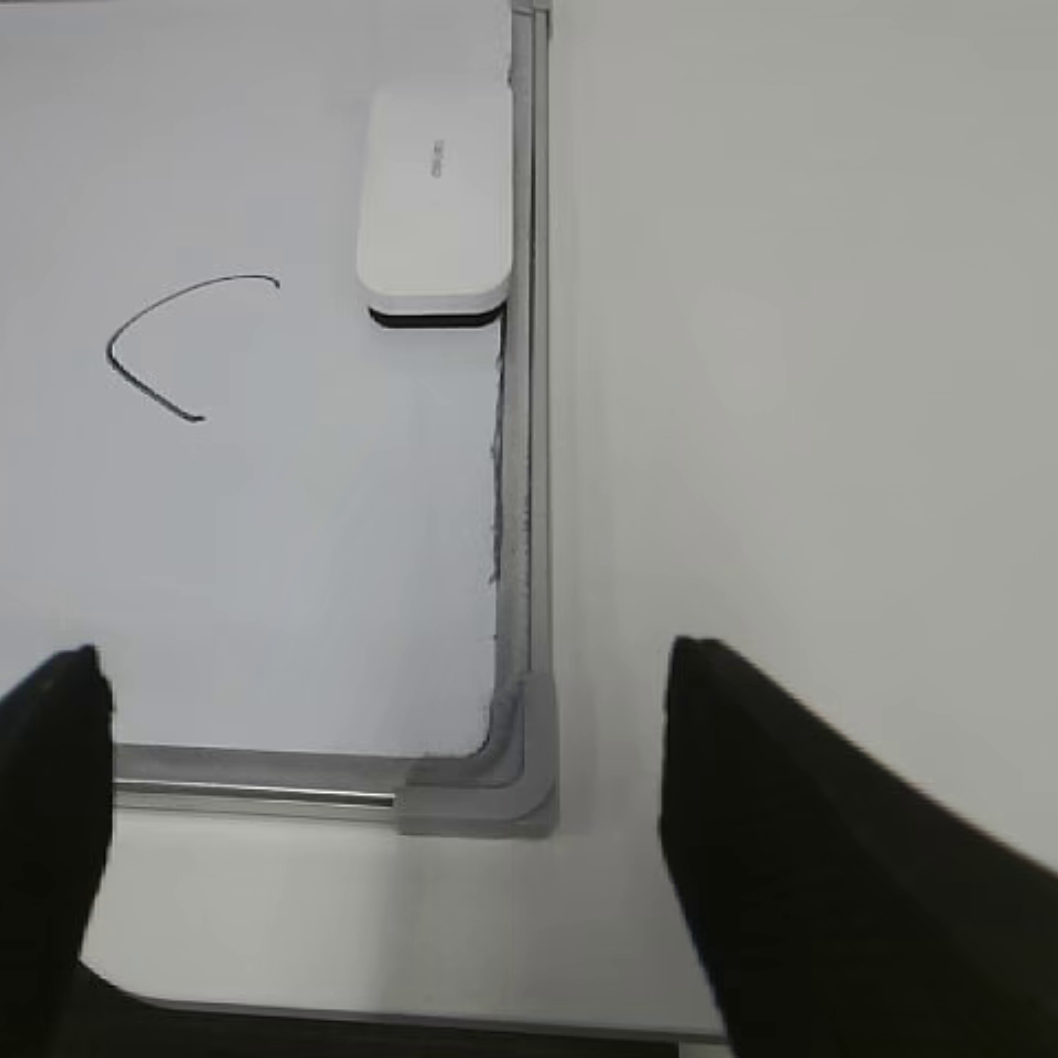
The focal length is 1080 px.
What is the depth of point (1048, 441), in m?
0.38
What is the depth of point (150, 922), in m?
0.32
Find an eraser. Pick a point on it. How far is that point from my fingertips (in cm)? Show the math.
Where the fingertips would meet: pixel (382, 715), depth ≈ 12.1 cm
Eraser: pixel (437, 203), depth ≈ 45.9 cm
Ahead = object depth − fingertip depth = 45.9 − 12.1 = 33.8 cm
Right of the fingertips ≈ 2.0 cm
Down from the fingertips ≈ -14.6 cm
Straight-line distance = √(ahead² + right² + down²) = √(33.8² + 2.0² + (-14.6)²) = 36.9 cm
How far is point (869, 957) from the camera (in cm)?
7.6
